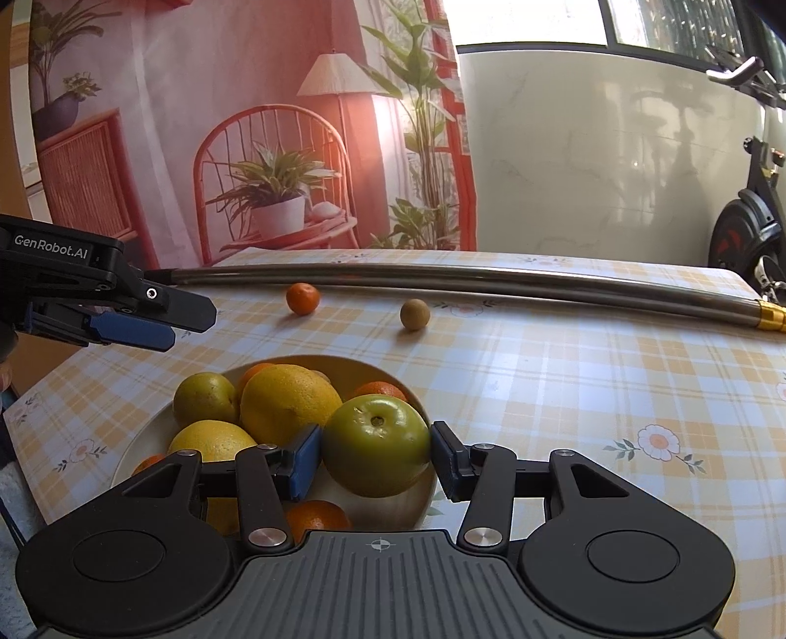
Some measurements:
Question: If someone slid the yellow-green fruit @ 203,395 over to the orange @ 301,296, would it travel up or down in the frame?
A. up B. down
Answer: A. up

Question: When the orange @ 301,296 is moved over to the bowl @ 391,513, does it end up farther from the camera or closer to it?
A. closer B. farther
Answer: A. closer

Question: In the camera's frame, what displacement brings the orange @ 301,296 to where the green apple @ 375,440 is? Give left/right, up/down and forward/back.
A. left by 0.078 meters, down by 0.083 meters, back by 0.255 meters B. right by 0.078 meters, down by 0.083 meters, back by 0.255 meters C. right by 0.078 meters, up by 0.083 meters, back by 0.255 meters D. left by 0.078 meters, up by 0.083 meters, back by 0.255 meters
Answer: B. right by 0.078 meters, down by 0.083 meters, back by 0.255 meters

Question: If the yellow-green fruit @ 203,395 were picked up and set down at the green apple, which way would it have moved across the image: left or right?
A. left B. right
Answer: B. right

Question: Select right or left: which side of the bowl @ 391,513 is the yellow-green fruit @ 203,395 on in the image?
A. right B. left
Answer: B. left

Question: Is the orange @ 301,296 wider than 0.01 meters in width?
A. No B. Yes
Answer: B. Yes

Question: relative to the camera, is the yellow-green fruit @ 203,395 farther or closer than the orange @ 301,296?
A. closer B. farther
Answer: A. closer

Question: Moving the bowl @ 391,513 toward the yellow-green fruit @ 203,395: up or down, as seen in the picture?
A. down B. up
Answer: B. up

